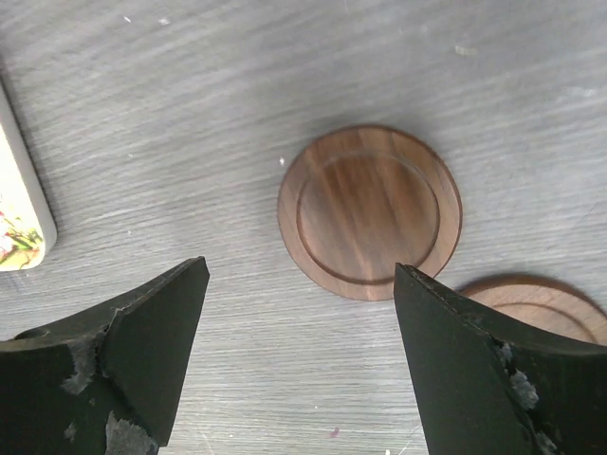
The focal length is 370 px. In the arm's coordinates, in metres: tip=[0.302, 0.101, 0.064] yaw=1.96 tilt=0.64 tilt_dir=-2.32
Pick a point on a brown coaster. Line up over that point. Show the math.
Brown coaster: pixel (370, 203)
Going straight down, the gripper lands at: (328, 234)
Offset right in the picture ~ 0.021 m
Offset up in the picture ~ 0.019 m
Picture right, in the arm's axes = (cos(yaw), sin(yaw)) = (cos(1.96), sin(1.96)) = (-0.379, 0.925)
Picture up, in the arm's axes = (-sin(yaw), cos(yaw)) = (-0.925, -0.379)
Move = offset right * picture right + offset up * picture up = 0.021 * (-0.379, 0.925) + 0.019 * (-0.925, -0.379) = (-0.026, 0.012) m
New position = tip + move = (0.302, 0.101) + (-0.026, 0.012) = (0.276, 0.113) m
Distance to move = sqrt((-0.026)**2 + 0.012**2) = 0.029 m
Lined up already (within 0.02 m)? 0.029 >= 0.02, so no
